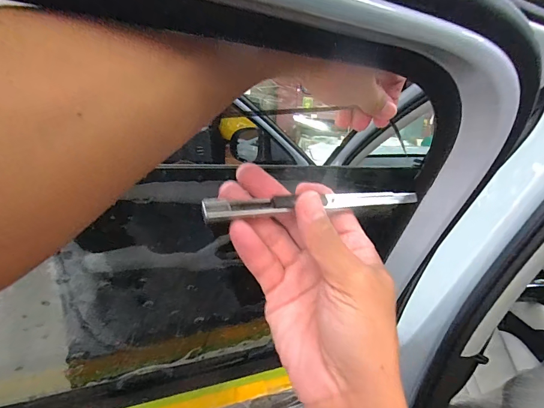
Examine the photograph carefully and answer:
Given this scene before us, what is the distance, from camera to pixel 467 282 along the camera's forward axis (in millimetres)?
505

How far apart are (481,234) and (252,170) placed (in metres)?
0.44

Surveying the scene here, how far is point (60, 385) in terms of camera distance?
328 mm

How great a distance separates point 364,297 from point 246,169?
0.10m

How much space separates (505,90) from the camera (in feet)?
0.64

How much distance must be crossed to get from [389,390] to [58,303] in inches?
10.86

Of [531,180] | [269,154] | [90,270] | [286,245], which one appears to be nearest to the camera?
[286,245]

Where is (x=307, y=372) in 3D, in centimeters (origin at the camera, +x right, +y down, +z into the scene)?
(1.9, 8.7, 18.0)

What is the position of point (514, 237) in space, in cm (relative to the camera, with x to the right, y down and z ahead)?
(32.9, 4.6, 44.9)

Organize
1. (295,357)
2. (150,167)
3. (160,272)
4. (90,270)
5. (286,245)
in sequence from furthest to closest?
(160,272) → (90,270) → (286,245) → (295,357) → (150,167)

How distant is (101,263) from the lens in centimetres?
33.1

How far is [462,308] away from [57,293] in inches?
19.96

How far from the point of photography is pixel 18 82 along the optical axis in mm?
88

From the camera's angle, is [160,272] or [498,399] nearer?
[160,272]

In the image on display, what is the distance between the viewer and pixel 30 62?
95 mm

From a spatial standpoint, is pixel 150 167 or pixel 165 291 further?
pixel 165 291

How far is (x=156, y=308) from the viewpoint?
1.226ft

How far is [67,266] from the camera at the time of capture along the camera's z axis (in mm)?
308

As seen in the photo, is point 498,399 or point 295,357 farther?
point 498,399

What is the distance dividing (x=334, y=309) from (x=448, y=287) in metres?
0.44

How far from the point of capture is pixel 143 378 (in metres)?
0.36

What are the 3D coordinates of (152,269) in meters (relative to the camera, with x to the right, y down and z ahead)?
(-0.119, 0.066, 0.368)

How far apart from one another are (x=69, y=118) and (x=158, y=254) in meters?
0.28
